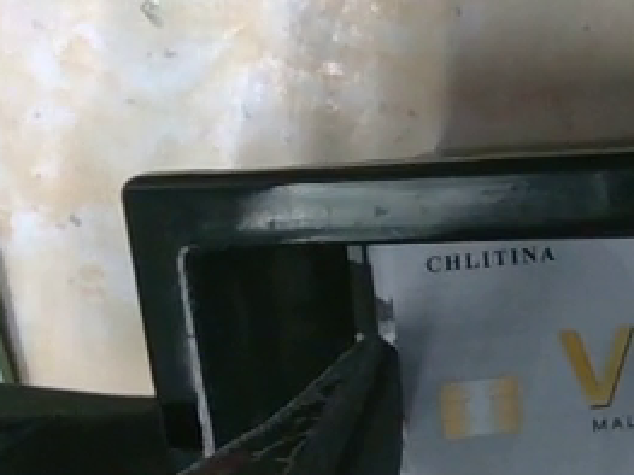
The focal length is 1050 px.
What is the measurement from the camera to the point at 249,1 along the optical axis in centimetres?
22.4

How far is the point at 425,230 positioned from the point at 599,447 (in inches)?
1.66

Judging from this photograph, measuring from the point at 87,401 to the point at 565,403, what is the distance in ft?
0.34

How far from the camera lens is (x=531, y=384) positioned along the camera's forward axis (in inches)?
5.80

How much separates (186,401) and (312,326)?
0.02 meters

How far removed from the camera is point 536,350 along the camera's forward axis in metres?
0.15

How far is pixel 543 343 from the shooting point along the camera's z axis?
14.6 cm

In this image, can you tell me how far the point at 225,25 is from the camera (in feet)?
0.75

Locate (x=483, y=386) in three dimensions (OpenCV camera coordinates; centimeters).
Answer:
(2.4, 2.1, 14.9)

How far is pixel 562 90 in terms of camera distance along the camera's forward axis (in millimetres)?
194

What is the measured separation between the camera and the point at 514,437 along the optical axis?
15.0 cm

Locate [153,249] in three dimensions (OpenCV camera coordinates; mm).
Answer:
(-21, 2, 149)

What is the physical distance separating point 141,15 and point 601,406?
0.14 metres

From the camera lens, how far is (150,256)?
0.490 feet

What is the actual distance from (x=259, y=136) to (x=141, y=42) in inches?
1.35

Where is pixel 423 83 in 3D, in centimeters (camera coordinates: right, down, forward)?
(2.1, -3.1, 20.8)

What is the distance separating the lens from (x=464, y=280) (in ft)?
0.48

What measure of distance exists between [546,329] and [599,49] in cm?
6.7
